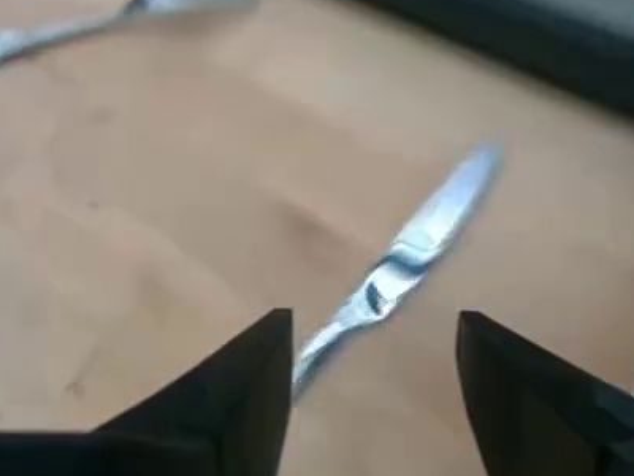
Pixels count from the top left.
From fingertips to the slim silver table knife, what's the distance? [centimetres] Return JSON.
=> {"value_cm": 13.0}
